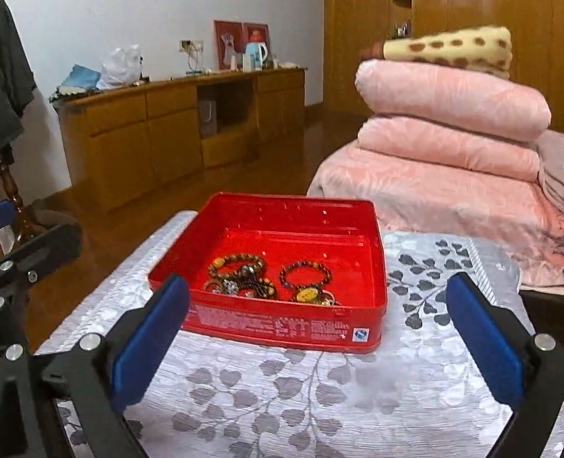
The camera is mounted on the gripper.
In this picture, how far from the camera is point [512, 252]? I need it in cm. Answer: Approximately 65.7cm.
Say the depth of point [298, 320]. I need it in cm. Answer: Maybe 28.8cm.
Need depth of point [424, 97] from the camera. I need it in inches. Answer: Depth: 31.8in.
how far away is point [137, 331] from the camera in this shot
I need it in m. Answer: Estimated at 0.083m.
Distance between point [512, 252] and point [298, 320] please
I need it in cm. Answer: Around 68.4cm.
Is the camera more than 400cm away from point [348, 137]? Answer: no
